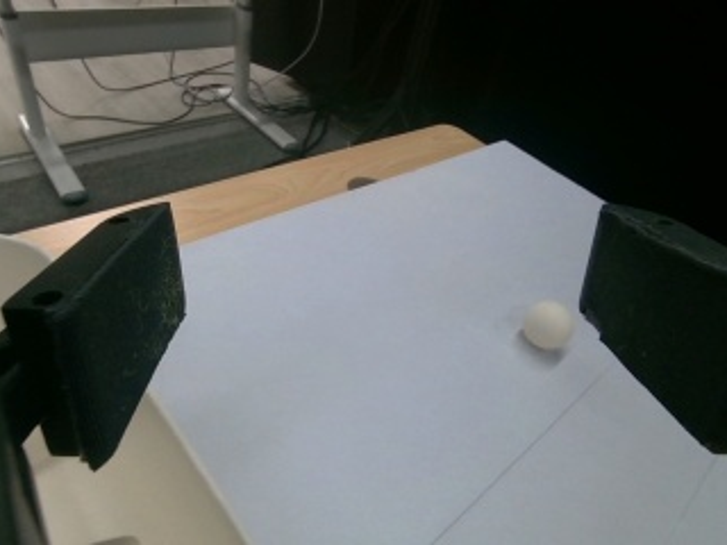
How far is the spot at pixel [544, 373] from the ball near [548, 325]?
3.9 centimeters.
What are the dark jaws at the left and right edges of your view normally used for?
Gripping and holding objects
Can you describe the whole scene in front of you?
Two dark gripper jaws frame a table with a light wood edge, mostly covered by a white surface with a small off-white ball on it. Part of a pale container is visible at the lower left. In the background there are grey metal legs, tangled cables on the floor and a very dark area on the right.
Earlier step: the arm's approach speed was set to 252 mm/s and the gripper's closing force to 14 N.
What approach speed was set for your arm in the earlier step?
The approach speed was set to 252 mm/s.
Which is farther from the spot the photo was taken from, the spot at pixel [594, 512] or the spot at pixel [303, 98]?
The spot at pixel [303, 98].
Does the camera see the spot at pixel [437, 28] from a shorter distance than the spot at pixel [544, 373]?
No.
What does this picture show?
A small off-white ball rests on a white sheet covering a wooden table, seen between two dark gripper jaws.
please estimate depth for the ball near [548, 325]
39.3 centimeters.
